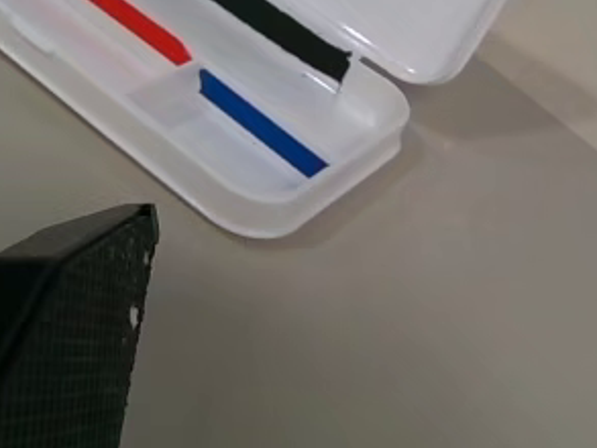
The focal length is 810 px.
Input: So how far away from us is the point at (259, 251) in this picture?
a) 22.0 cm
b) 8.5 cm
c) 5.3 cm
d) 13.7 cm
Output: a) 22.0 cm
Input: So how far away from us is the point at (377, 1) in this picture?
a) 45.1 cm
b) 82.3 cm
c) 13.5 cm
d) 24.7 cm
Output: d) 24.7 cm
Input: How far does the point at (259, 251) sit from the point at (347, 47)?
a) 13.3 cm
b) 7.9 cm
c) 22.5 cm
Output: b) 7.9 cm
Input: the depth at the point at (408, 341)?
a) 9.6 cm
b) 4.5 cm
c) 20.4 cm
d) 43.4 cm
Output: c) 20.4 cm
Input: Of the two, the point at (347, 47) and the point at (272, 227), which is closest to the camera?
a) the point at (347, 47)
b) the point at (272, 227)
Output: b) the point at (272, 227)
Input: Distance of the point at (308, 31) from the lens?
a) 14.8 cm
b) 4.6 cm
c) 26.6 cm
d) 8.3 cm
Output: c) 26.6 cm
